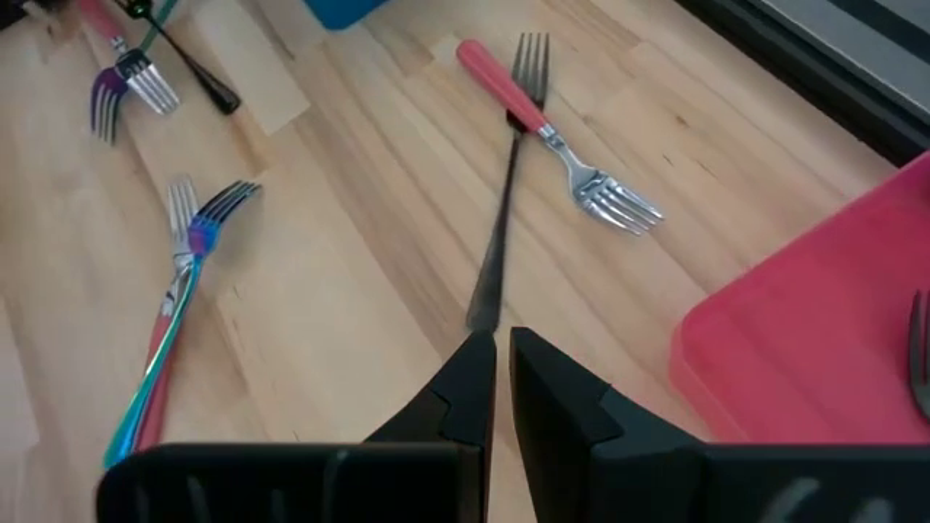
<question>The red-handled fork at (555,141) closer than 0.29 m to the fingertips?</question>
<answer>yes</answer>
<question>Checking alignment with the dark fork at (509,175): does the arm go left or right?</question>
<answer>Right, as far as I can tell.</answer>
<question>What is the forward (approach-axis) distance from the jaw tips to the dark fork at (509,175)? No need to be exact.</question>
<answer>About 21 cm, forward only.</answer>
